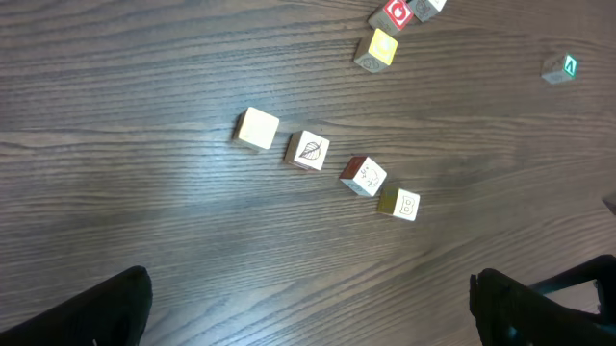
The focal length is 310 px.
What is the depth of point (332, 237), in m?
0.34
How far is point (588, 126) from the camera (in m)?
0.52
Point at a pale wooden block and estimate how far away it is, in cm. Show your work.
Position in the image: (362, 176)
Opposite edges: (347, 165), (379, 186)
Span in the image = sqrt((379 - 347)^2 + (186 - 165)^2) = 38 px
Actual span: about 4.0 cm
Distance from the camera = focal length * actual span / span in the image = 310 * 4.0 / 38 = 32.6 cm
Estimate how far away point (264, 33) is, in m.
0.31
